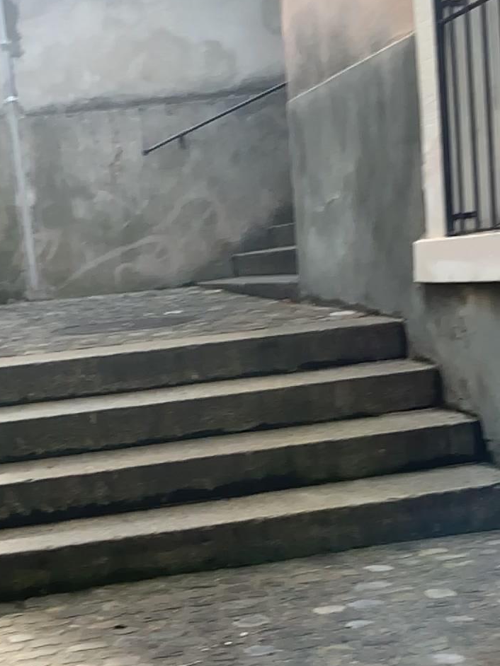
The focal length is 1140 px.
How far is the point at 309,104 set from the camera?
4.78 meters

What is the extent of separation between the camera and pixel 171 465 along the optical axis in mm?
3782

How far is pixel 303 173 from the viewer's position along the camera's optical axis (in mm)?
4959

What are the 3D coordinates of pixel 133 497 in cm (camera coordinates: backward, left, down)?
(-361, 37, 53)

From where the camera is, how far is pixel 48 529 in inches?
135

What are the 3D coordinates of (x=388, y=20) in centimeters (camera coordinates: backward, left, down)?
(-434, -50, -114)

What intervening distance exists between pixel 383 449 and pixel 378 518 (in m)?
0.32

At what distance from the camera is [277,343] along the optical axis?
175 inches

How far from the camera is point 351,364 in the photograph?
4333 mm

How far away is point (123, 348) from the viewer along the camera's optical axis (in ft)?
14.4

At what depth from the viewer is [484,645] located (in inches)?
102

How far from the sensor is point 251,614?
294cm

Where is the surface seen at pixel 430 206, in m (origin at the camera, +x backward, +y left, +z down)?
(-4.14, -0.64, -0.45)
